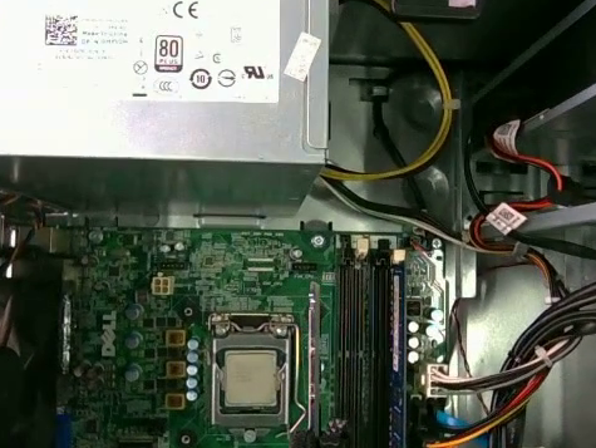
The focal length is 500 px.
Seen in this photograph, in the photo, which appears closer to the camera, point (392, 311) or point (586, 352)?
point (392, 311)

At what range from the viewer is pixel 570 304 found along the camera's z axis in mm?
249

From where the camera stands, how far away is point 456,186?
323 millimetres

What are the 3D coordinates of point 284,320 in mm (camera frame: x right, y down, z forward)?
(-8, 57, 291)

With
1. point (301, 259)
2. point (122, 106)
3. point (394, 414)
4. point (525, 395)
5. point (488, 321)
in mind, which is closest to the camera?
point (122, 106)

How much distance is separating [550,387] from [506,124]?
18.1cm

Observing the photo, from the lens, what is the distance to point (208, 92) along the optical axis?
16.1 centimetres

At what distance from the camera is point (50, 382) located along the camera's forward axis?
0.227 m

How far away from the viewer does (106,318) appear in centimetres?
28.8

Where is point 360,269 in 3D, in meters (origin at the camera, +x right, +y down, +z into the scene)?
(0.037, 0.027, 0.296)

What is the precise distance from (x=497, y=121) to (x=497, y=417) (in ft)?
0.500

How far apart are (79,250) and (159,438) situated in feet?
0.397

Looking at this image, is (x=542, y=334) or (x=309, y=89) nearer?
(x=309, y=89)

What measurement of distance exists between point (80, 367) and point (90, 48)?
0.631 ft

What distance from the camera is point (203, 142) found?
0.160 m

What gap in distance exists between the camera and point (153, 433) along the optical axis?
281 mm

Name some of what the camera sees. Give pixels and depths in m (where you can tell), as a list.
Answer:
- grey power-supply box [114, 62]: 0.160 m
- blue strip [398, 350]: 0.280 m
- ram [314, 339]
- silver processor socket [252, 377]: 0.285 m

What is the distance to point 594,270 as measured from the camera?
10.22 inches
